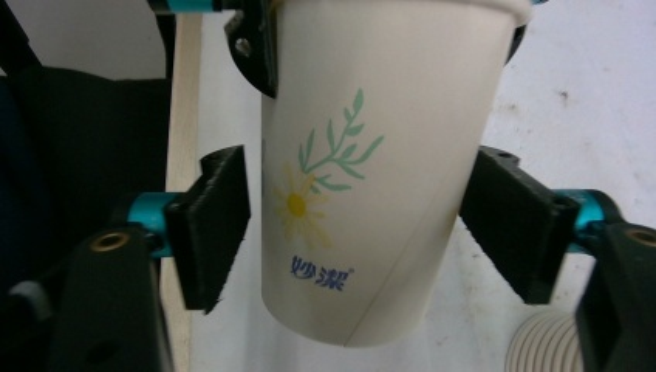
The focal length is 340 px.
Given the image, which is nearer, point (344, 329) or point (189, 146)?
point (344, 329)

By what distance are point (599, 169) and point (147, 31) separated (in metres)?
1.076

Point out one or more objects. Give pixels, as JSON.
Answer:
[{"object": "printed flower", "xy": [299, 203]}]

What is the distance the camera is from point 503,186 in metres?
0.081

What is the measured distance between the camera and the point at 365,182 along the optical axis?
0.239 feet

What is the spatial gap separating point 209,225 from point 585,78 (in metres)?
0.308

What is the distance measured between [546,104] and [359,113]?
237 millimetres

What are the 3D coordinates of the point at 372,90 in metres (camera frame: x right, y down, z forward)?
(0.009, -0.019, 0.067)

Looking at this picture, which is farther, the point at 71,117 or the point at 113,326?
the point at 71,117

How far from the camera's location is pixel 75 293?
54 mm

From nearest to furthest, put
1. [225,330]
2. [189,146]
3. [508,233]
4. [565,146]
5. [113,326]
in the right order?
1. [113,326]
2. [508,233]
3. [225,330]
4. [189,146]
5. [565,146]

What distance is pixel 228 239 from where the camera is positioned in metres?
0.087

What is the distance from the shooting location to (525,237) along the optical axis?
75mm

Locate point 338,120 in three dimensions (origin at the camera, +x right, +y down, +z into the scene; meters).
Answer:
(0.002, -0.013, 0.070)

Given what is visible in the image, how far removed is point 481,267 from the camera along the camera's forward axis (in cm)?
19.0

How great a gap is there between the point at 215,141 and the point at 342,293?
13.3 centimetres

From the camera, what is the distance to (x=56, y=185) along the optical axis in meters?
0.260

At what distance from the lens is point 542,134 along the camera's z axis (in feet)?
0.763
